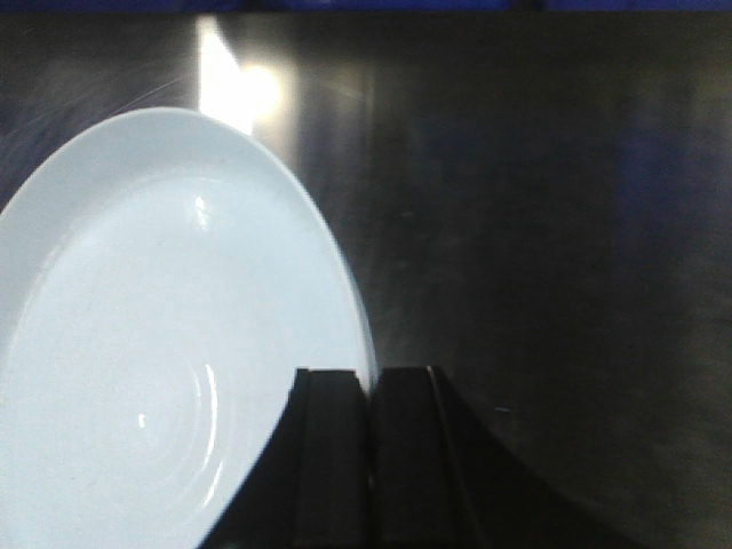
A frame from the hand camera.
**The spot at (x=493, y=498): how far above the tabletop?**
Its height is 18.5 centimeters.

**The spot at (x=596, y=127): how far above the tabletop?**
Its height is 0.0 centimeters.

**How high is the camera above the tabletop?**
The camera is at 26.6 centimeters.

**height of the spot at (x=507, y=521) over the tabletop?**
Its height is 18.9 centimeters.

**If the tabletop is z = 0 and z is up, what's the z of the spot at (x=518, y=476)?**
It's 18.0 centimeters up.

